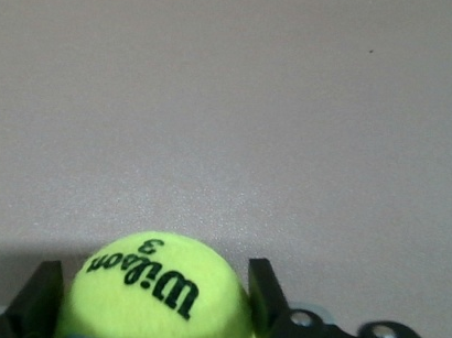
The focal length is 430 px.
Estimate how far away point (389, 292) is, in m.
0.185
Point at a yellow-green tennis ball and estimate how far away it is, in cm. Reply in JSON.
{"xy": [155, 327], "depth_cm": 12.1}
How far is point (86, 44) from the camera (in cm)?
20.3
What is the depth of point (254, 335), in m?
0.114
